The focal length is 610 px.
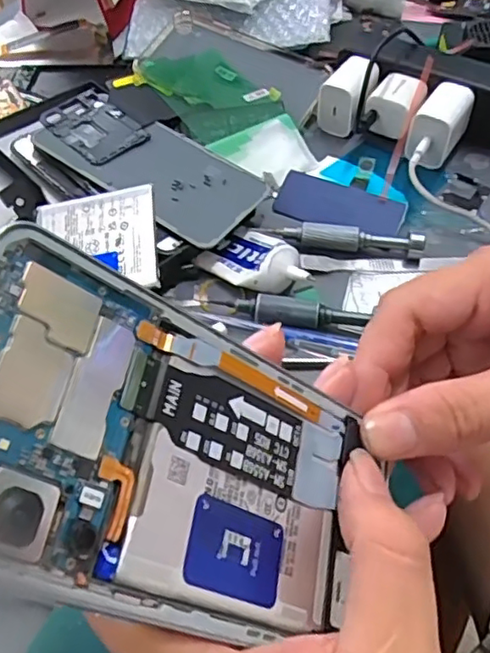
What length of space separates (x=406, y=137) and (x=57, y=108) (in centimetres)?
24.9

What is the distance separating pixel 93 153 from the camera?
38.8 cm

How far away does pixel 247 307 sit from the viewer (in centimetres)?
34.8

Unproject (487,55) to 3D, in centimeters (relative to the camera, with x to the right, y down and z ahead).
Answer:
(17.5, -19.7, 43.5)

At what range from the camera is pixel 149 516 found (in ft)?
0.512

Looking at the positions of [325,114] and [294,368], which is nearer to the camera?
[294,368]

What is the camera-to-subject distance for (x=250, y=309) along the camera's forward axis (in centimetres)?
34.8

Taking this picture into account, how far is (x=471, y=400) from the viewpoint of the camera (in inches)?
8.42

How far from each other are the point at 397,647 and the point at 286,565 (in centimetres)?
3.4

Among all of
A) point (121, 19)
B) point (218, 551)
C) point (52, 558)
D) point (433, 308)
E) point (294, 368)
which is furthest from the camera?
point (121, 19)

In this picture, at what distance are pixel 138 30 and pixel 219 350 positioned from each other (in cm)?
43.1

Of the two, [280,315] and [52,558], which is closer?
[52,558]

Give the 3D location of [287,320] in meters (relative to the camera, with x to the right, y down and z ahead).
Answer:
(0.023, -0.004, 0.343)

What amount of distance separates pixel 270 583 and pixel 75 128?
0.327m

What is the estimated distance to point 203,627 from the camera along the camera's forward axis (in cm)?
16.3

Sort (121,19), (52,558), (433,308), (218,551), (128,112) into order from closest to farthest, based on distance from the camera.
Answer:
(52,558) < (218,551) < (433,308) < (128,112) < (121,19)

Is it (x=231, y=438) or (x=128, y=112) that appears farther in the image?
(x=128, y=112)

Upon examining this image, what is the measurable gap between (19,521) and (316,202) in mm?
316

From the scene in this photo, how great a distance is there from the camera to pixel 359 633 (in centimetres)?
17.5

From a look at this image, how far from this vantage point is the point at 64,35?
1.783 feet

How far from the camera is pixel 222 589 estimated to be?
0.169 metres

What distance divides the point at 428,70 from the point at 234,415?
344mm

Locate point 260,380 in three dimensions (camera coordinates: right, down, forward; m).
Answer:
(0.004, 0.016, 0.190)
